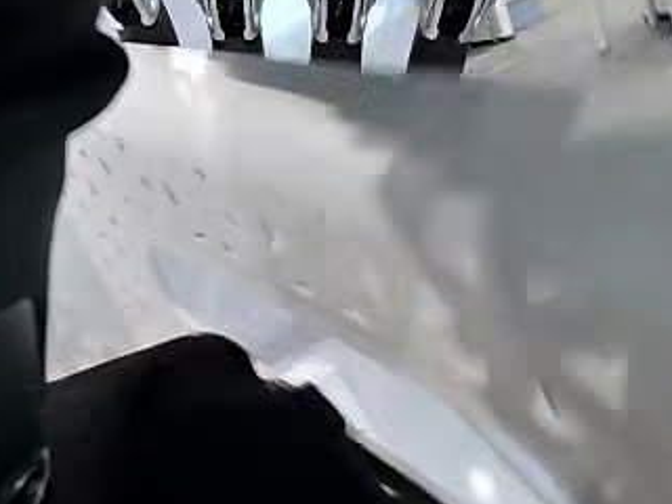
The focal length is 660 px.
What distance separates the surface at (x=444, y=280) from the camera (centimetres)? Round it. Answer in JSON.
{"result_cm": 8}

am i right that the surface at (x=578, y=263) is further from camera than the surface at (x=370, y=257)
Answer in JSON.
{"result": false}

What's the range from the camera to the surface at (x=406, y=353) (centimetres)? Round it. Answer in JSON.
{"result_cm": 10}

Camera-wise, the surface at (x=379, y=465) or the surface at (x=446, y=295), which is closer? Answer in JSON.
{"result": "surface at (x=446, y=295)"}

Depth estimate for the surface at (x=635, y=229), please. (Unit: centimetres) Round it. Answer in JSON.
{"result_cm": 9}

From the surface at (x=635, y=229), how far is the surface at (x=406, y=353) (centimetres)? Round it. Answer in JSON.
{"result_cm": 3}

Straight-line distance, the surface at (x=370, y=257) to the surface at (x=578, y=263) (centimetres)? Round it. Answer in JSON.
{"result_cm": 3}

